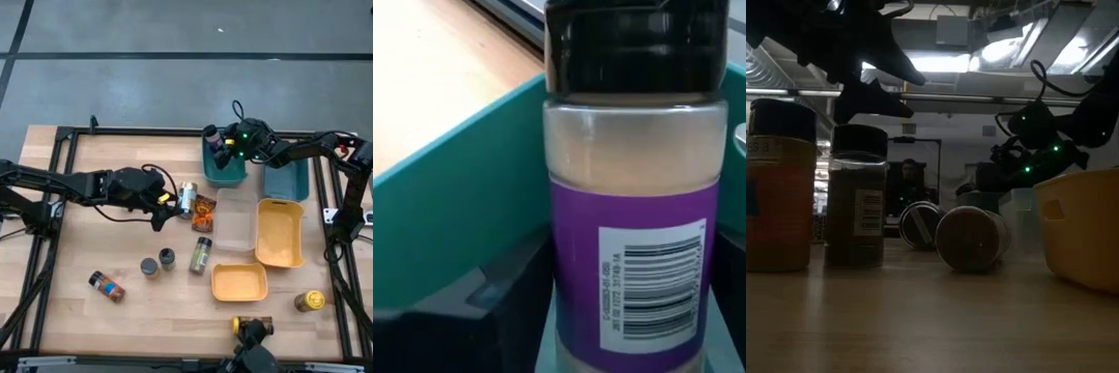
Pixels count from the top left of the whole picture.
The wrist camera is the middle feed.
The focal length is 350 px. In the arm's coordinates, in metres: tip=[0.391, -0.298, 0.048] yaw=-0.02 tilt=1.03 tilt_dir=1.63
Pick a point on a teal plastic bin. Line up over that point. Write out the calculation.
Teal plastic bin: at (413, 218)
Going straight down, the gripper lands at: (627, 239)
Gap right in the picture ≈ -0.065 m
Gap up in the picture ≈ 0.004 m
Picture right, in the arm's axes = (cos(yaw), sin(yaw)) = (cos(-0.02), sin(-0.02)) = (1.000, -0.020)
Picture up, in the arm's axes = (-sin(yaw), cos(yaw)) = (0.020, 1.000)
Move = gap right × picture right + gap up × picture up = -0.065 × (1.000, -0.020) + 0.004 × (0.020, 1.000) = (-0.065, 0.005) m
New position = tip + move = (0.391, -0.298) + (-0.065, 0.005) = (0.326, -0.293) m
Length of the move = √((-0.065)² + 0.005²) = 0.065 m
Lined up before moving (within 0.02 m)? 0.065 ≥ 0.02, so no
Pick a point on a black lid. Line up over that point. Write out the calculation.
Black lid: at (636, 45)
Going straight down, the gripper lands at: (627, 239)
Gap right in the picture ≈ 0.006 m
Gap up in the picture ≈ 0.011 m
Picture right, in the arm's axes = (cos(yaw), sin(yaw)) = (cos(-0.02), sin(-0.02)) = (1.000, -0.020)
Picture up, in the arm's axes = (-sin(yaw), cos(yaw)) = (0.020, 1.000)
Move = gap right × picture right + gap up × picture up = 0.006 × (1.000, -0.020) + 0.011 × (0.020, 1.000) = (0.006, 0.011) m
New position = tip + move = (0.391, -0.298) + (0.006, 0.011) = (0.397, -0.287) m
Length of the move = √(0.006² + 0.011²) = 0.013 m
Lined up before moving (within 0.02 m)? 0.013 < 0.02, so yes
